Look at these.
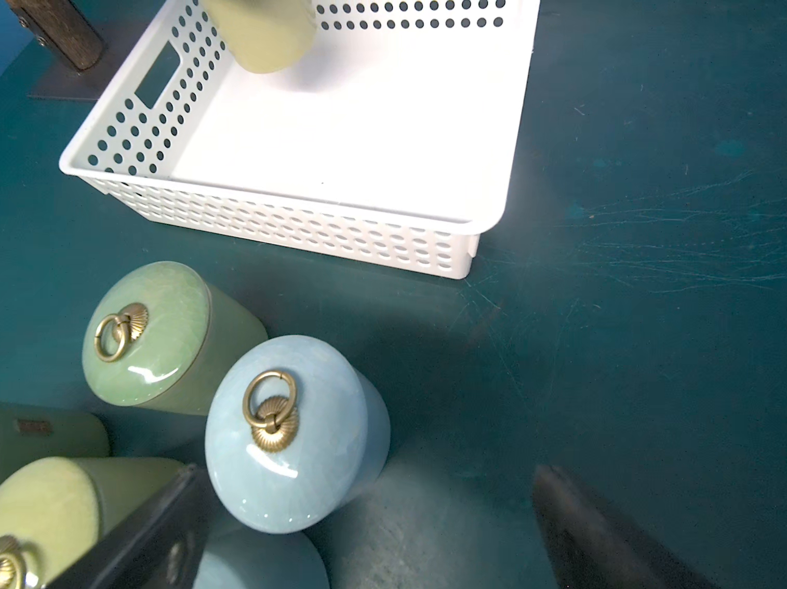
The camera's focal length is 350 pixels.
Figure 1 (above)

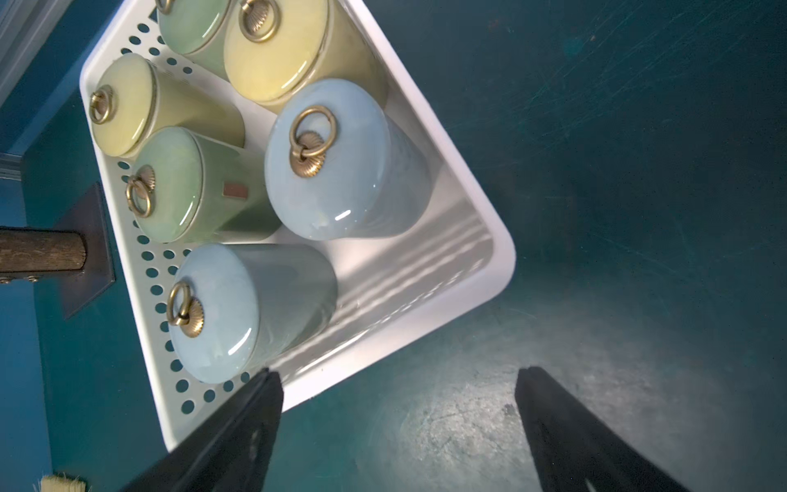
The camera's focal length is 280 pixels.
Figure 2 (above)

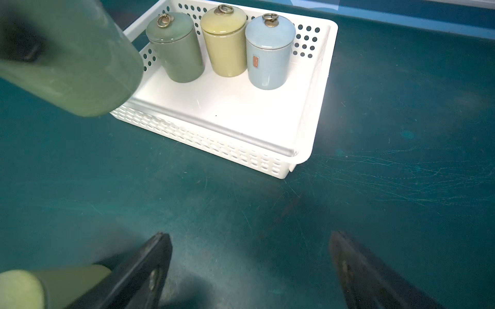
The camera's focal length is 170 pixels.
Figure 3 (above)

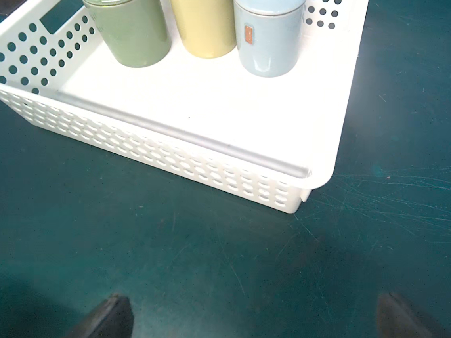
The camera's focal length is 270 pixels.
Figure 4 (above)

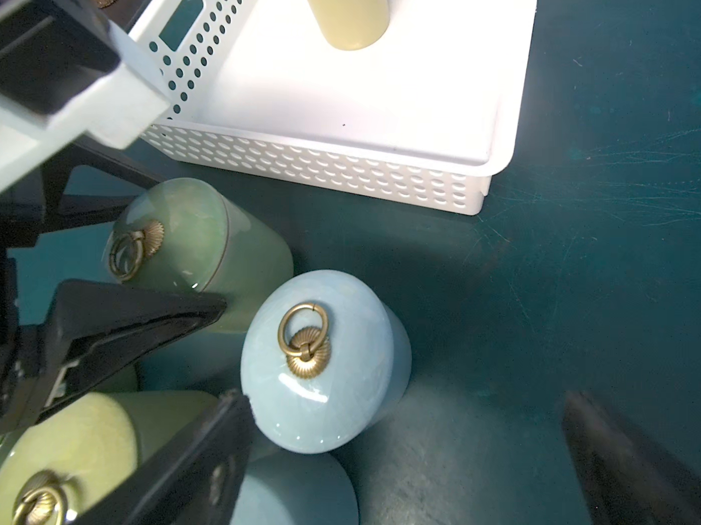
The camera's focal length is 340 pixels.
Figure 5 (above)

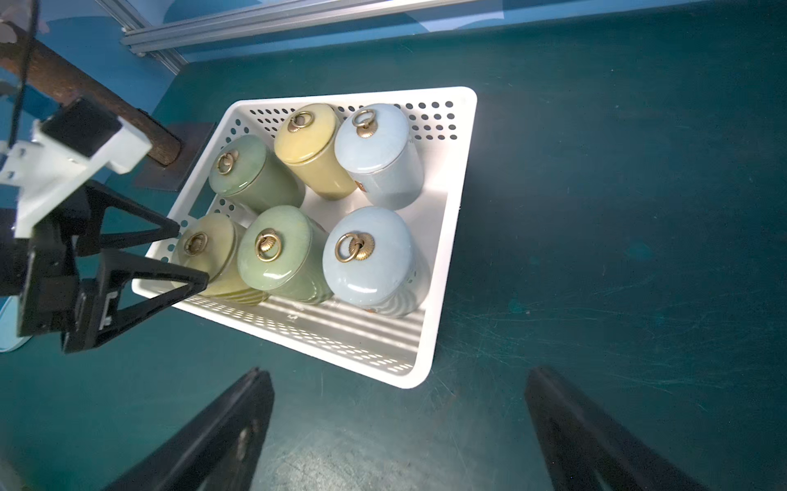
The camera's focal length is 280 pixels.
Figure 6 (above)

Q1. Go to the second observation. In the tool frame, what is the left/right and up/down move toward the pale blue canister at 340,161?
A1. left 0.028 meters; up 0.056 meters

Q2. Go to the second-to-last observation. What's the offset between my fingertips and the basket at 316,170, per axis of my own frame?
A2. left 0.070 meters; up 0.005 meters; forward 0.200 meters

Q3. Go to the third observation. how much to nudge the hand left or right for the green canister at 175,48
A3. left 0.123 meters

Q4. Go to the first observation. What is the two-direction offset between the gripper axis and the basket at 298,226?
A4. left 0.051 meters; up 0.017 meters

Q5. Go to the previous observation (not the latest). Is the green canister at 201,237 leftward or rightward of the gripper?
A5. left

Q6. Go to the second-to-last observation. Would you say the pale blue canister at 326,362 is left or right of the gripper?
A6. left

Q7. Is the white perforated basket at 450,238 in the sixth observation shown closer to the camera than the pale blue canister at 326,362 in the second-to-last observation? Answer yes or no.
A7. no

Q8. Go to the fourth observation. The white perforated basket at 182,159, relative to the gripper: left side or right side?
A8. left

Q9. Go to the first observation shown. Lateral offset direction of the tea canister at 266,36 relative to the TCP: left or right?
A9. left

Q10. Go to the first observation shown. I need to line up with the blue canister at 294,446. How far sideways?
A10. left 0.033 meters

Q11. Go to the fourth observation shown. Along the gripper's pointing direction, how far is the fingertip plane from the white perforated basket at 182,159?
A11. 0.151 meters

